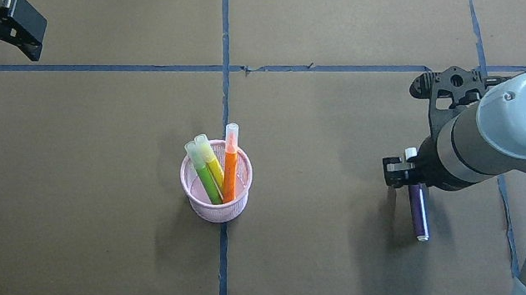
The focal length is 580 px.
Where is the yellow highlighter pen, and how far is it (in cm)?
(208, 152), 75.0 cm
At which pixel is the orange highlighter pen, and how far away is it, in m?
(230, 147), 0.740 m
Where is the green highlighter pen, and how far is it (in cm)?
(195, 155), 74.2 cm
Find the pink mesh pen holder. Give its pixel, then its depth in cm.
(234, 212), 80.4 cm
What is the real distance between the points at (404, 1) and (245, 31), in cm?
26.3
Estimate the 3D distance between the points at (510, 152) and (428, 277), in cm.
31.9
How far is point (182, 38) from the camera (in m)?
0.916
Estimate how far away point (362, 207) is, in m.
0.822
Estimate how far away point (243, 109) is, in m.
0.871
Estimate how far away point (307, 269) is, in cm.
79.0
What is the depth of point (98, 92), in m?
0.882
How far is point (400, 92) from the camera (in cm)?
88.8
